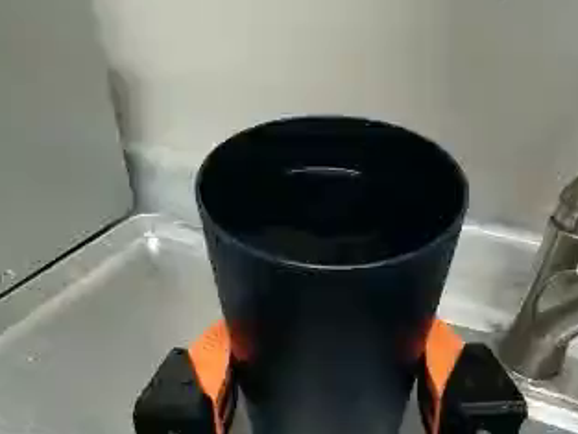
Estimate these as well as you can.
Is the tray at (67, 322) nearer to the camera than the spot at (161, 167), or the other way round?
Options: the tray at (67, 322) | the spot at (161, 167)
the tray at (67, 322)
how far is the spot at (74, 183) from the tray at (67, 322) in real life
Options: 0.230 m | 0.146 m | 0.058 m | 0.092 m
0.146 m
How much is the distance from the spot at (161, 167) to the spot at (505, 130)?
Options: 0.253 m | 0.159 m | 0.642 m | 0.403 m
0.403 m
